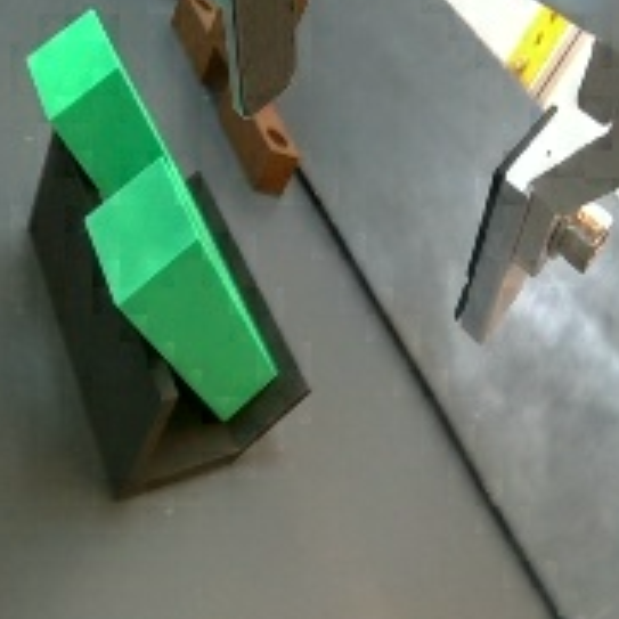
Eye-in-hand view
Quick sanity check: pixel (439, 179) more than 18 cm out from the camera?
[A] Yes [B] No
A
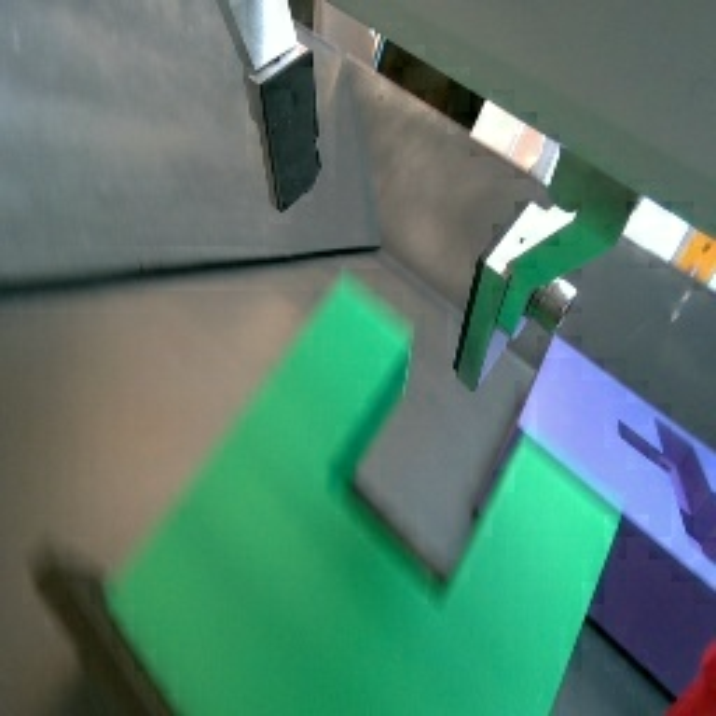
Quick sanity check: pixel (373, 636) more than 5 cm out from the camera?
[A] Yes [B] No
A
